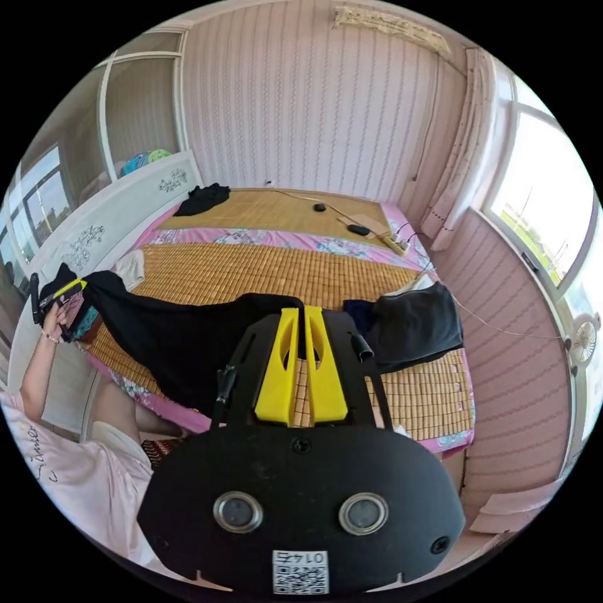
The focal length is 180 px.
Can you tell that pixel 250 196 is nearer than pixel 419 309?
No

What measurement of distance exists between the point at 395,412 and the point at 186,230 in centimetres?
161.6

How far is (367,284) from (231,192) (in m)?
1.660

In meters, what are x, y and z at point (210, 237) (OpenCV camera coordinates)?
(-0.604, -0.469, 1.016)

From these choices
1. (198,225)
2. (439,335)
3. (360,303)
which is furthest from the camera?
(198,225)

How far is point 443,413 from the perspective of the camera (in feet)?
1.555

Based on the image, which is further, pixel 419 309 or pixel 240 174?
pixel 240 174

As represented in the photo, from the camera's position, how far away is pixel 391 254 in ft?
3.278

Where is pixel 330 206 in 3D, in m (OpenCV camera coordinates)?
(0.237, -0.862, 1.335)

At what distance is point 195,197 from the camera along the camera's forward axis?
1279 mm

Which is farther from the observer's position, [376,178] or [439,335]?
[376,178]

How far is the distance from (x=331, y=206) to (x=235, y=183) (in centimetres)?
112.7

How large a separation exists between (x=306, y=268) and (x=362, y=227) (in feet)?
1.960

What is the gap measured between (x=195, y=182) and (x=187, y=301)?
1.708 m

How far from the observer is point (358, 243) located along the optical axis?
103.3 cm

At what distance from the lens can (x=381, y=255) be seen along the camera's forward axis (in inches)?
38.70

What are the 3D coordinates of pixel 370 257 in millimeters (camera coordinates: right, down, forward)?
(399, -294, 958)

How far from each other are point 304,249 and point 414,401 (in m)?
0.899

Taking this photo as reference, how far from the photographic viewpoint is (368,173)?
4.457ft

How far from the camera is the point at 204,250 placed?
92.7cm

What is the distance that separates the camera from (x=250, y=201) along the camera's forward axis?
1357 mm

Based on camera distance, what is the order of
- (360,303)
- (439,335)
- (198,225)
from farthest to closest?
(198,225) > (360,303) > (439,335)

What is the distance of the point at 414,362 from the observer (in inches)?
21.19
